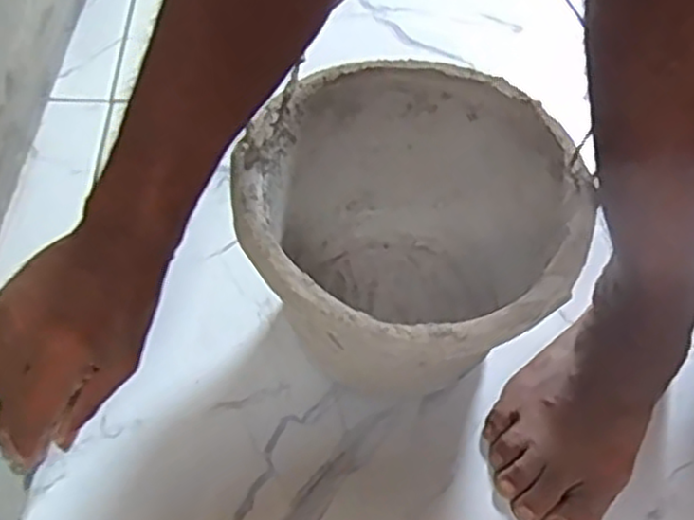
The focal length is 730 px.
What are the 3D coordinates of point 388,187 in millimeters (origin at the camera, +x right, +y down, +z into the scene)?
(34, -60, 606)

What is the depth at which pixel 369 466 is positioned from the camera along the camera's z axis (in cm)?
50.0

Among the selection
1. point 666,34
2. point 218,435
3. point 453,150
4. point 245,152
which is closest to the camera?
point 666,34

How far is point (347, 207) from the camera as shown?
0.60m

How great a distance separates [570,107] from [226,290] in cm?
51.6

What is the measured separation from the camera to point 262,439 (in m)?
0.51

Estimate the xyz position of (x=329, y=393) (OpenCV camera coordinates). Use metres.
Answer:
(-0.013, 0.099, 0.533)

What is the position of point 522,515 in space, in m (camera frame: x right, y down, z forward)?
(0.115, 0.168, 0.474)

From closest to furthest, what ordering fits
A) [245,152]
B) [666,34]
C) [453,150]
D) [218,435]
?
[666,34] → [245,152] → [218,435] → [453,150]

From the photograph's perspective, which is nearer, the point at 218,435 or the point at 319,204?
the point at 218,435

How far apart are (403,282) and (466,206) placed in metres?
0.08

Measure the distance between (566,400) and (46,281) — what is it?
33.9 centimetres

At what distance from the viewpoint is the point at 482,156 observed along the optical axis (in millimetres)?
553

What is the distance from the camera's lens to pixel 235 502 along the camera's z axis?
18.89 inches

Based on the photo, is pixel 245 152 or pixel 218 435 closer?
pixel 245 152

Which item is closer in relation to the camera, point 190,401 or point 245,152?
point 245,152

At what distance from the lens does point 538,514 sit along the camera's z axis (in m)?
0.47

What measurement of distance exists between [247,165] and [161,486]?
0.733ft

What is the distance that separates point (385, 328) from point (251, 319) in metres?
0.22

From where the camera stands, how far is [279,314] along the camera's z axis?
1.890 ft

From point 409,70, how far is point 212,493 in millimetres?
330

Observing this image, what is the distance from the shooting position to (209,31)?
15.08 inches

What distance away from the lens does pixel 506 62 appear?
87.7 centimetres
